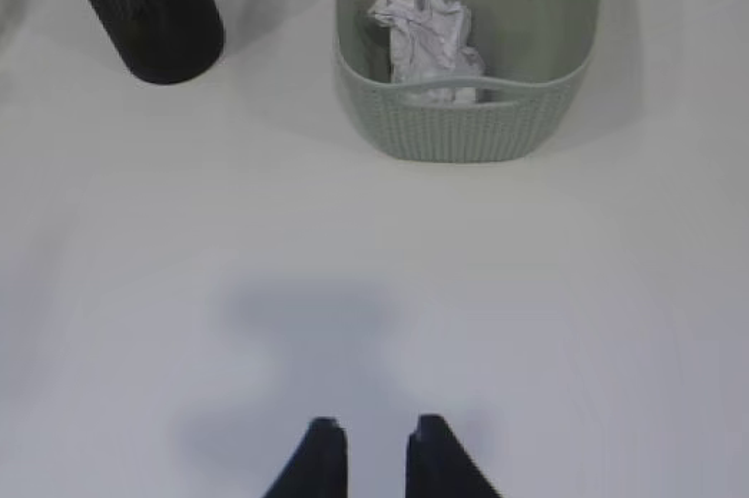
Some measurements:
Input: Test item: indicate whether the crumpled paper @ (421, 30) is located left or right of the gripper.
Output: Right
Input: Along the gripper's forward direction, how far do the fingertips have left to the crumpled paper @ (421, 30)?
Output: About 38.2 centimetres
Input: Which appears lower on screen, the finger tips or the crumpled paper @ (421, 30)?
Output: The finger tips
